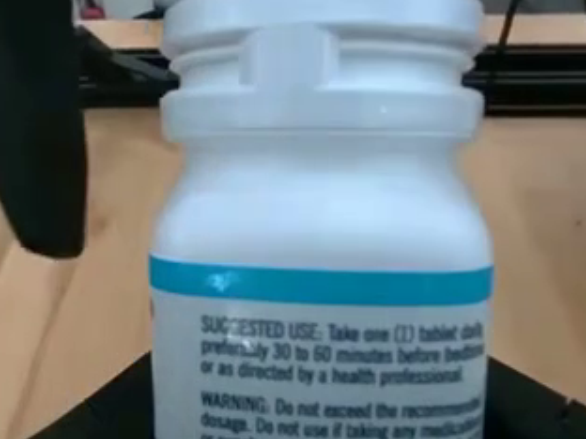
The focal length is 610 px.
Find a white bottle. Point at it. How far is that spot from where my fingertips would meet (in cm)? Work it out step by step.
Where the fingertips would meet: pixel (299, 346), depth ≈ 10.9 cm
White bottle: pixel (323, 256), depth ≈ 5.8 cm
Forward = object depth - fingertip depth = 5.8 - 10.9 = -5.1 cm
Right of the fingertips ≈ -0.3 cm
Down from the fingertips ≈ -1.7 cm
Straight-line distance = √(forward² + right² + down²) = √((-5.1)² + (-0.3)² + (-1.7)²) = 5.4 cm
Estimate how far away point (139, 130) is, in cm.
48.3
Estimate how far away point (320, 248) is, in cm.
5.8
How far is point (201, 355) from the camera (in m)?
0.063
